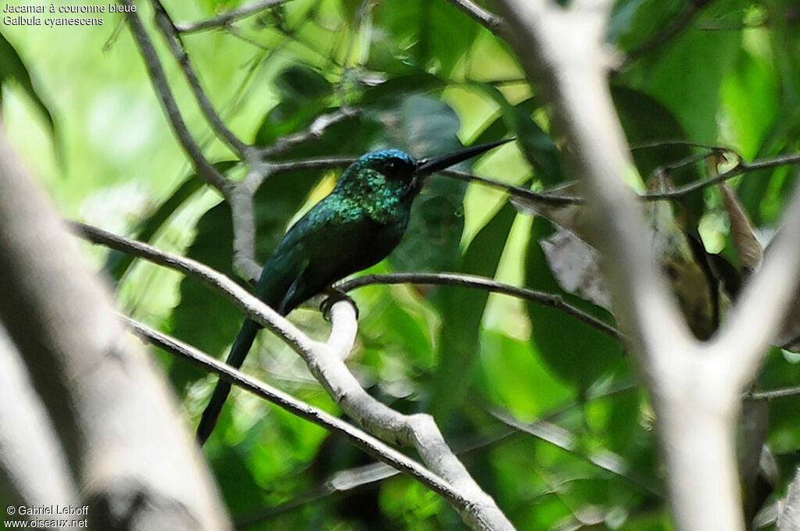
From end to end, how long is the green bird at (338, 241)? (in mm)
Approx. 203 millimeters
What's the depth to the green bird at (338, 241)? (in mm)
Approx. 736 millimeters
